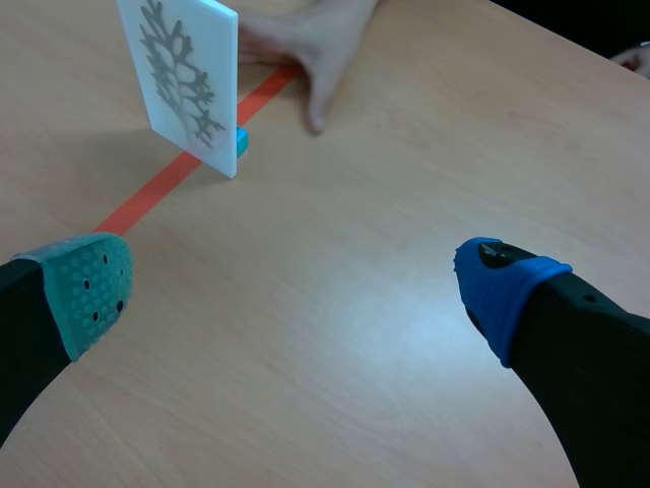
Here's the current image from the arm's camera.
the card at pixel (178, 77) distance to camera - 28 cm
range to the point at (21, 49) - 38 cm
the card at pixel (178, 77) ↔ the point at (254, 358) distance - 21 cm
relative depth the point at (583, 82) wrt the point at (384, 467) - 21 cm
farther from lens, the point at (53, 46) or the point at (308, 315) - The point at (53, 46)
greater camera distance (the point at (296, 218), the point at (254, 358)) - The point at (296, 218)
